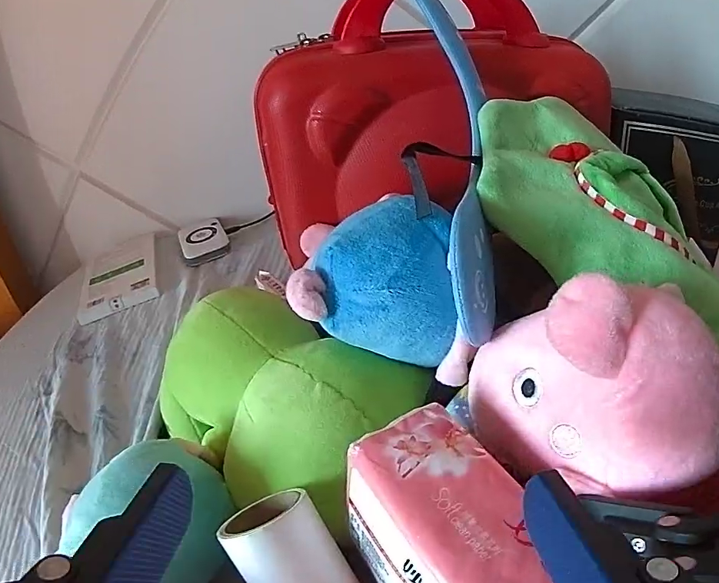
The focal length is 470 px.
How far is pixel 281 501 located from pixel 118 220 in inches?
21.31

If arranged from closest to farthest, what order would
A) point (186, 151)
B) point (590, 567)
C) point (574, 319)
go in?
1. point (590, 567)
2. point (574, 319)
3. point (186, 151)

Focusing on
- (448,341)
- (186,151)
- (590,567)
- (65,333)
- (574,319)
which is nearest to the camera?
(590,567)

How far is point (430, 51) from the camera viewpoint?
31.0 cm

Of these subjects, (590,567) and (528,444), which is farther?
(528,444)

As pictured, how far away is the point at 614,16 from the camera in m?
0.473

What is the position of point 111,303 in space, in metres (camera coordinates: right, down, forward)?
(-0.280, 0.008, 0.485)

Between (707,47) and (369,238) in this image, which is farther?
(707,47)

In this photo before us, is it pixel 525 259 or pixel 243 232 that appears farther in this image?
pixel 243 232

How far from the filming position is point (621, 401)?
0.430 feet

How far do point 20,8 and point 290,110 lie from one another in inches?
18.18

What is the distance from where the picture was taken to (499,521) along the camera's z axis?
0.137 m

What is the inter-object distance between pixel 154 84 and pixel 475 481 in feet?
1.842

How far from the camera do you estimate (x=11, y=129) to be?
1.634ft

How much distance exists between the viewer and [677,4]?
0.450m

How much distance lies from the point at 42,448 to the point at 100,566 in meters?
0.367

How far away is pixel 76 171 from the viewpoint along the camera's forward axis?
0.552m

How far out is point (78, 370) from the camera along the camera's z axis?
1.336ft

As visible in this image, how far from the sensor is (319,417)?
222 millimetres

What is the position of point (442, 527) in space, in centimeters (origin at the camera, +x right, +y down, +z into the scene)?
(2.7, 7.6, 13.8)

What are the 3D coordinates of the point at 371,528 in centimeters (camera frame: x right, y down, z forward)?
(0.5, 9.0, 16.4)

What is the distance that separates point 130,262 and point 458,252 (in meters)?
0.493

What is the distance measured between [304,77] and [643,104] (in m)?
0.313
